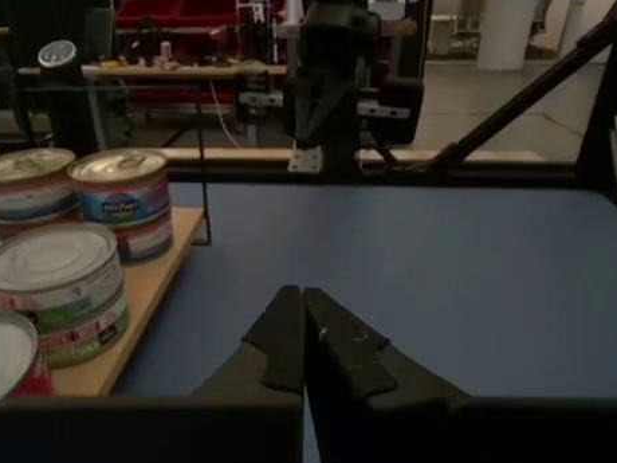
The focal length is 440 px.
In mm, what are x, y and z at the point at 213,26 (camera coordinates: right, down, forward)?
(-720, -1554, 3235)

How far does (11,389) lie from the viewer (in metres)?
0.176

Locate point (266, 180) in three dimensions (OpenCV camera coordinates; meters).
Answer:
(-0.069, -0.081, 0.692)

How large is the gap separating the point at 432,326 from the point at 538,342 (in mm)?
84

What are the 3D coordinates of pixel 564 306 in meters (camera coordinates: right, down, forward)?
(0.233, 0.069, 0.419)

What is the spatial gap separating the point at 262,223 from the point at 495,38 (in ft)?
17.624

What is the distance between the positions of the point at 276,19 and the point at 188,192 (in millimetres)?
2268

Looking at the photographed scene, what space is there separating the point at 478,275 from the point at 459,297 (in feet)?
0.160

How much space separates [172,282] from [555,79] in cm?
57.2

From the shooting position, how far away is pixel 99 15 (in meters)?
3.260

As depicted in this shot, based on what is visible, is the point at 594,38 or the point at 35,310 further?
the point at 594,38

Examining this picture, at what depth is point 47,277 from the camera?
0.252 meters

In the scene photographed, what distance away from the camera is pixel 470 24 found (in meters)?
5.148

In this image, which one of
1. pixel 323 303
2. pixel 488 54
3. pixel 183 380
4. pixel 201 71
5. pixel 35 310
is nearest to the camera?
pixel 323 303

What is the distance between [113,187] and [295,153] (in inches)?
16.99

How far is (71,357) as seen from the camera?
0.878 feet

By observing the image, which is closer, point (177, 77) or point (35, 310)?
point (35, 310)

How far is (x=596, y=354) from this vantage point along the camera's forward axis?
0.365 meters

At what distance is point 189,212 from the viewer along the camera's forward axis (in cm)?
48.3

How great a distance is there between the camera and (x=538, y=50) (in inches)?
203.75

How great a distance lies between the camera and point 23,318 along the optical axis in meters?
0.212

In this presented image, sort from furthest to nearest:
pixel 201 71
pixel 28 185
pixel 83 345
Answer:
pixel 201 71
pixel 28 185
pixel 83 345
